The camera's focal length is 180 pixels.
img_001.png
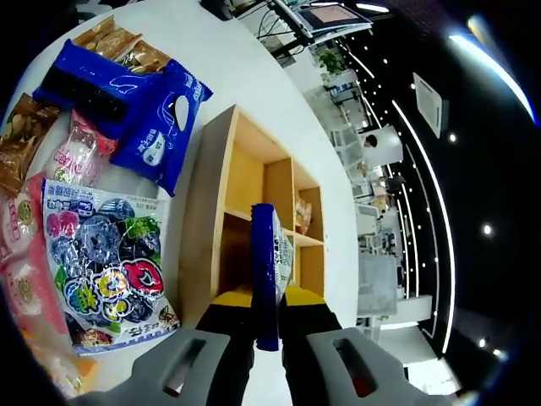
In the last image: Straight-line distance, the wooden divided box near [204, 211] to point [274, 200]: eleven centimetres.
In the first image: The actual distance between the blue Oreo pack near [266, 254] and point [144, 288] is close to eight centimetres.
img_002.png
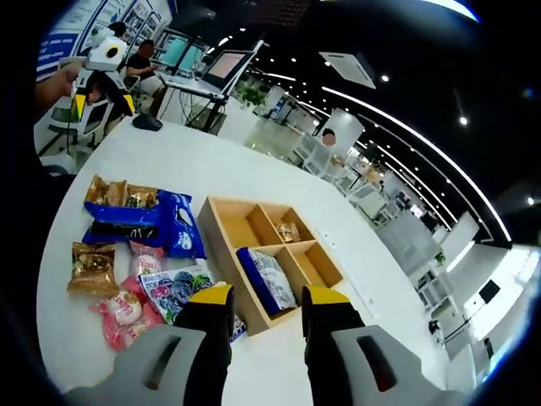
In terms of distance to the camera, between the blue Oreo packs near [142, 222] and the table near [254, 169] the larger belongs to the table.
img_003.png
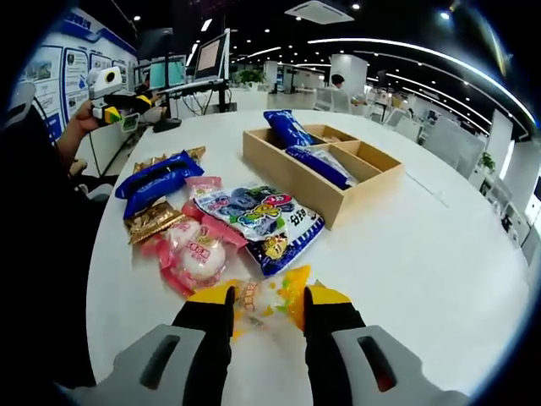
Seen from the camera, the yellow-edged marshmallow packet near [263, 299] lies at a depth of ten centimetres.
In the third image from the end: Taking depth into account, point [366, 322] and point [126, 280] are three hundred forty-nine centimetres apart.
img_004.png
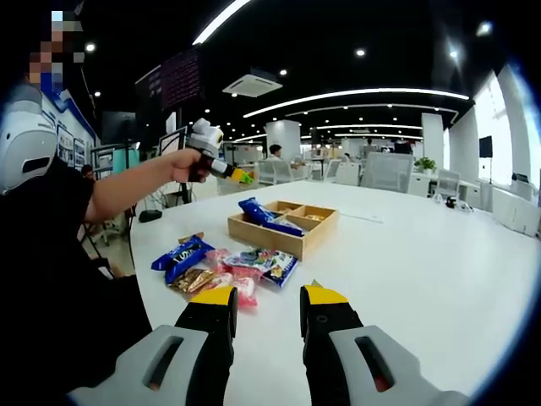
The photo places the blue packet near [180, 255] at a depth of twenty-seven centimetres.
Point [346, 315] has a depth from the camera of seven centimetres.
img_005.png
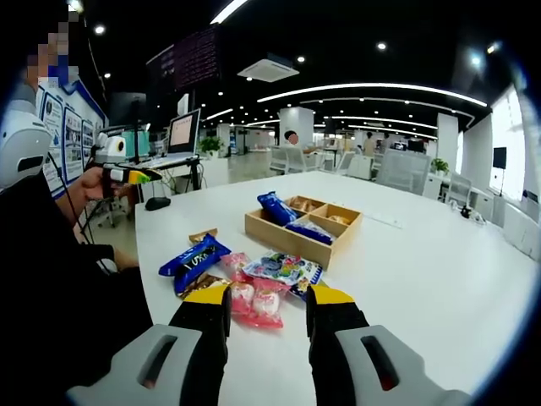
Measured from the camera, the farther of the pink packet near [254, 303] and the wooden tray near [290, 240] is the wooden tray.
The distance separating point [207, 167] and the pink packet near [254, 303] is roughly two hundred six centimetres.
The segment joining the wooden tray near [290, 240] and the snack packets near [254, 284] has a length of twelve centimetres.
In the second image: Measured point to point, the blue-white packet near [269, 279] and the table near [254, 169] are forty-four centimetres apart.
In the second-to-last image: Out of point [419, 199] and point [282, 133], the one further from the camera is point [282, 133].
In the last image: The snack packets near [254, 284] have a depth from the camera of twenty-two centimetres.
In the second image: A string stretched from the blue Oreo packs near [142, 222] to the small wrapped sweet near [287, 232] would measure twenty-five centimetres.
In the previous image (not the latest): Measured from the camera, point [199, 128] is thirty-seven centimetres away.
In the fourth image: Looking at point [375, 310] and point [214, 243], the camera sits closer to point [375, 310].
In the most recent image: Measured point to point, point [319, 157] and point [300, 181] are two hundred eighty-nine centimetres apart.
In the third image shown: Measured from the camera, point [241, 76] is one hundred seventy-two centimetres away.
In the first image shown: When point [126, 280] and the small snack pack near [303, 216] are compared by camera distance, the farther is the small snack pack near [303, 216].
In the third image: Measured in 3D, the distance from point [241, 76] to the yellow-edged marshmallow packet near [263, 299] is two hundred thirty-one centimetres.
